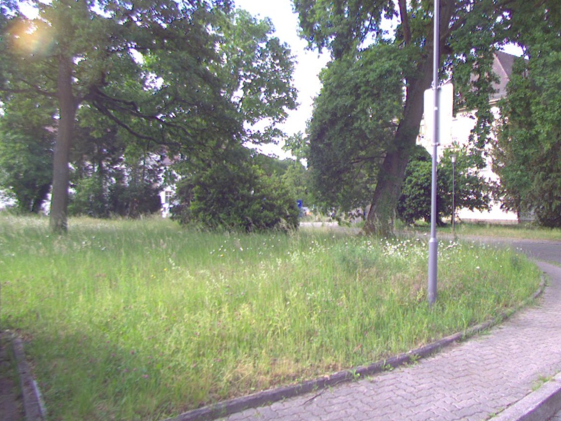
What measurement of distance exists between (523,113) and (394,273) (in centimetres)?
1011

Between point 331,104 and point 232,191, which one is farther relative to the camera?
point 232,191

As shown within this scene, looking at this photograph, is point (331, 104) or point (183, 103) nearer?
point (331, 104)

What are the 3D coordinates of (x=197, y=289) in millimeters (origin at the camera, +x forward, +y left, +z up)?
(6424, 1013, -936)

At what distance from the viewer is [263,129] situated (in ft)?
154

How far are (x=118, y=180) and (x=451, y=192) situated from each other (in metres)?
28.7

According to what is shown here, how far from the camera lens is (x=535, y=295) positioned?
26.8 ft

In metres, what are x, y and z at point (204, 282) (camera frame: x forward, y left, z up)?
(6.05, 0.87, -0.80)

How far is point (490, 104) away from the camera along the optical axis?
1503 centimetres

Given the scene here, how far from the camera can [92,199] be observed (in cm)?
4130

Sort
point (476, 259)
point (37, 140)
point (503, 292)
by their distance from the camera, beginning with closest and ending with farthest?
point (503, 292), point (476, 259), point (37, 140)

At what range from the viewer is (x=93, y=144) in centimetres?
4300

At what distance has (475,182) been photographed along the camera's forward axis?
1508 inches

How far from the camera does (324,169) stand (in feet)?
66.8

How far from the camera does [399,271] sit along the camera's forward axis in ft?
22.7

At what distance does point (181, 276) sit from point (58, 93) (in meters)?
14.9

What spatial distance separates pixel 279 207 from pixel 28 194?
88.2ft

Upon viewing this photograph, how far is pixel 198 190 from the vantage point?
27.0 m

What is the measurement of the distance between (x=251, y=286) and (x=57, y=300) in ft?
7.44

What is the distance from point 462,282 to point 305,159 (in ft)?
46.4

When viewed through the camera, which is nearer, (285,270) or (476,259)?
(285,270)

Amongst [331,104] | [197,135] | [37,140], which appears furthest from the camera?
[37,140]

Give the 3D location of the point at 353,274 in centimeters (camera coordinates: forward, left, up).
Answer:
(700, -101, -84)
